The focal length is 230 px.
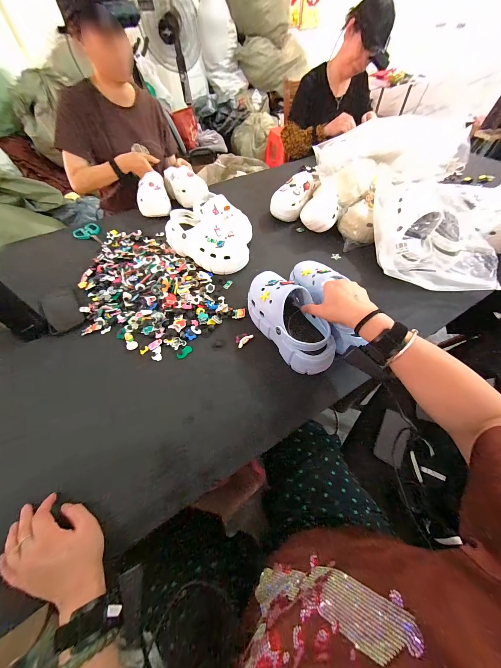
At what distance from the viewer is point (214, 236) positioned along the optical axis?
62.4 centimetres

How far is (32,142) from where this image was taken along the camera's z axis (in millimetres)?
1686

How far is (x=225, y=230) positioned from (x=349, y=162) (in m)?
0.444

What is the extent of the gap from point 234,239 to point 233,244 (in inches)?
0.60

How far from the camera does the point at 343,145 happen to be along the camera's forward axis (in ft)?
2.432

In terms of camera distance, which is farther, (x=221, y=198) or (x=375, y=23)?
(x=375, y=23)

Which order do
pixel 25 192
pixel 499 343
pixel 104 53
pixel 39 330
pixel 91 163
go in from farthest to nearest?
pixel 25 192
pixel 499 343
pixel 91 163
pixel 104 53
pixel 39 330

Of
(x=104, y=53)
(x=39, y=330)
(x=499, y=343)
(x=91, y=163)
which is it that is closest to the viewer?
(x=39, y=330)

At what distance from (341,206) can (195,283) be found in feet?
1.640

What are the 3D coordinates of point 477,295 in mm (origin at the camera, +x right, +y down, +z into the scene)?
(591, -99, 604)

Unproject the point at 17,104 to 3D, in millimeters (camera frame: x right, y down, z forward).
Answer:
(-1520, -1495, 1514)

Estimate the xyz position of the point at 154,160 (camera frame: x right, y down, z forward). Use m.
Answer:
(-0.357, -0.647, 0.866)

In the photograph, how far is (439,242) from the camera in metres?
0.568

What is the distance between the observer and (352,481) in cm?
52.6

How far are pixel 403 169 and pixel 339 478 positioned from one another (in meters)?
1.059

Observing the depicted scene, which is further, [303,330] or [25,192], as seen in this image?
[25,192]

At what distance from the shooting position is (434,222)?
561 mm

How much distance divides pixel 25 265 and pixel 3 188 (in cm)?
153.5

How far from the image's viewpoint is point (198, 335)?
0.547 meters

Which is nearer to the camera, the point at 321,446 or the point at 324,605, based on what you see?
the point at 324,605

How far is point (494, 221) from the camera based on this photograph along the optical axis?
24.75 inches

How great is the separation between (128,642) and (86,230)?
101.6 centimetres

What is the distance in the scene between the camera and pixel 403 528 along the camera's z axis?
0.543 metres
